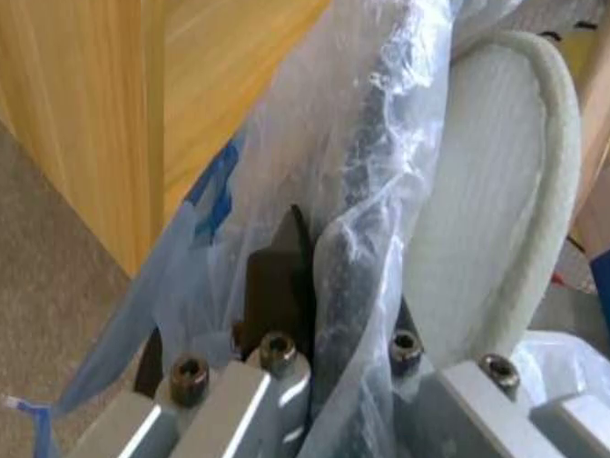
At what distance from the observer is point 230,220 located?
0.17 meters

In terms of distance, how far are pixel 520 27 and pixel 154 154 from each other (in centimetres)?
20.9

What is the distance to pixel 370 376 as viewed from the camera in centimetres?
9.6

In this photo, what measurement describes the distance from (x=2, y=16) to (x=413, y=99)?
0.33 m

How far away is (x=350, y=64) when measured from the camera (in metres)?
0.13

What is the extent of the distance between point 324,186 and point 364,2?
44 millimetres

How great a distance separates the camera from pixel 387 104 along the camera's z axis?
117 millimetres

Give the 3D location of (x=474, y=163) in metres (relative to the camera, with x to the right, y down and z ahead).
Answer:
(0.054, -0.016, 0.146)

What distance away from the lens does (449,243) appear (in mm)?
142

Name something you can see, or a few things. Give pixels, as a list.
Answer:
- white slipper [499,189]

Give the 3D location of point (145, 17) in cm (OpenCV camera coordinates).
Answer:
(-7.8, -7.7, 21.2)

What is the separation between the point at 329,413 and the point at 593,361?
0.11 meters

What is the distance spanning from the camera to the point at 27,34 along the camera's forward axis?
0.30m

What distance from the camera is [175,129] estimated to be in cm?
39.1

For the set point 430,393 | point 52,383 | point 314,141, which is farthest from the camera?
point 52,383

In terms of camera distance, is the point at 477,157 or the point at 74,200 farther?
the point at 74,200

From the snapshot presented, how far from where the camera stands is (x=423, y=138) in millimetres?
118

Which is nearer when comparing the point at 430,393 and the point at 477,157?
the point at 430,393
